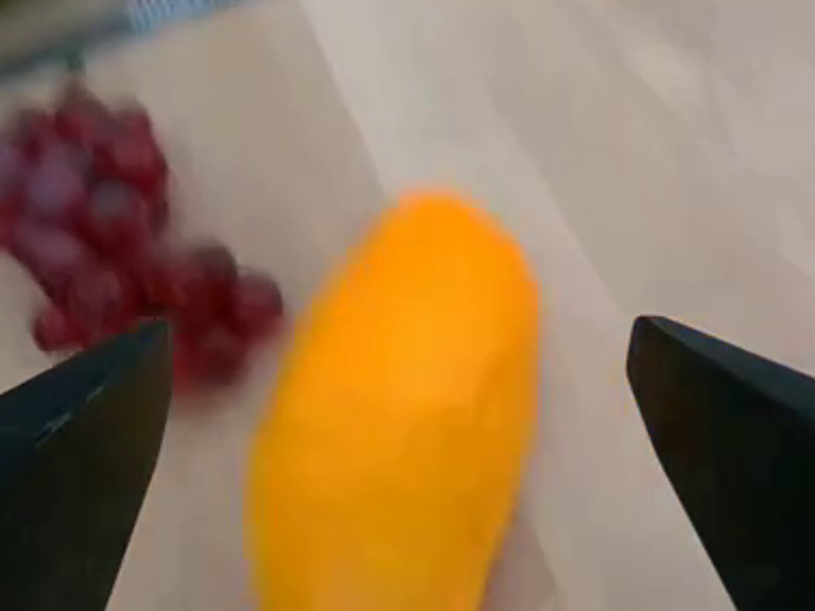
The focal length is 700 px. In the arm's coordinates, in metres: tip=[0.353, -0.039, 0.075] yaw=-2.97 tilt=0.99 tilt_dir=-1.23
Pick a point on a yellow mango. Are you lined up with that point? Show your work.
Yellow mango: at (393, 406)
Going straight down, the gripper lands at: (428, 414)
Offset right in the picture ≈ -0.007 m
Offset up in the picture ≈ 0.002 m
Picture right, in the arm's axes = (cos(yaw), sin(yaw)) = (cos(-2.97), sin(-2.97)) = (-0.985, -0.171)
Picture up, in the arm's axes = (-sin(yaw), cos(yaw)) = (0.171, -0.985)
Move = offset right · picture right + offset up · picture up = -0.007 · (-0.985, -0.171) + 0.002 · (0.171, -0.985) = (0.007, -0.001) m
Target = tip + move = (0.353, -0.039) + (0.007, -0.001) = (0.360, -0.040) m
Length of the move = √(0.007² + (-0.001)²) = 0.007 m
Lined up (within 0.02 m)? 0.007 < 0.02, so yes
